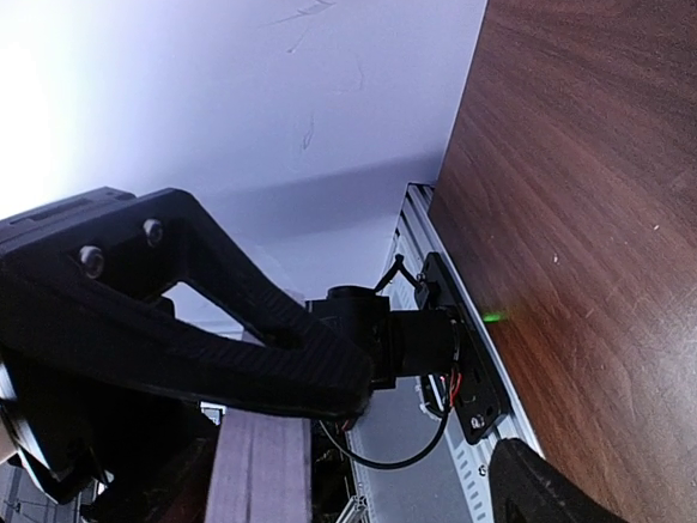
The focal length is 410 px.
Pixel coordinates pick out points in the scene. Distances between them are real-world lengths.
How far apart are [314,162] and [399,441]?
0.389 m

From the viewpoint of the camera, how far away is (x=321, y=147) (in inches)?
18.41

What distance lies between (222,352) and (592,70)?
25.7 centimetres

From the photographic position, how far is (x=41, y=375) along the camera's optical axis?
7.7 cm

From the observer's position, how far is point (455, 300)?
37.8 centimetres

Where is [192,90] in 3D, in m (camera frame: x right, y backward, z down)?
(-0.172, -0.396, -0.187)

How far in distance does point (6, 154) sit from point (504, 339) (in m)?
0.620

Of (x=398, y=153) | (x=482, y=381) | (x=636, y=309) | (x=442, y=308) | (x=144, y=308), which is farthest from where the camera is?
(x=398, y=153)

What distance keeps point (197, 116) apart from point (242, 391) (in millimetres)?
424

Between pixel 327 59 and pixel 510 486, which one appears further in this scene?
pixel 327 59

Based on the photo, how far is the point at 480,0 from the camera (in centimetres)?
35.5

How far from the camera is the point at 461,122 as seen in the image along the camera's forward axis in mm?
378

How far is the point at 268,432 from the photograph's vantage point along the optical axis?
0.222 ft

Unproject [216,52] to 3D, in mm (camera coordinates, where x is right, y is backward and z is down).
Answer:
(-140, -372, -219)

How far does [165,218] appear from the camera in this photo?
9.7 centimetres

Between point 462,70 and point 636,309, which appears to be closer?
point 636,309

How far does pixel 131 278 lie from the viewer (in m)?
0.089

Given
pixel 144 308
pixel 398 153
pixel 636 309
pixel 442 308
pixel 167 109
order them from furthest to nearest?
pixel 398 153 > pixel 167 109 > pixel 442 308 > pixel 636 309 > pixel 144 308

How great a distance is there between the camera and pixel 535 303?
27.0 centimetres

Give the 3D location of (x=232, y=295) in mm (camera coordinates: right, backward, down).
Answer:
(-28, -95, 8)

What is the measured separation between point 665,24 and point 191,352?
0.818 ft

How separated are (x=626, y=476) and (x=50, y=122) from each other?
630mm
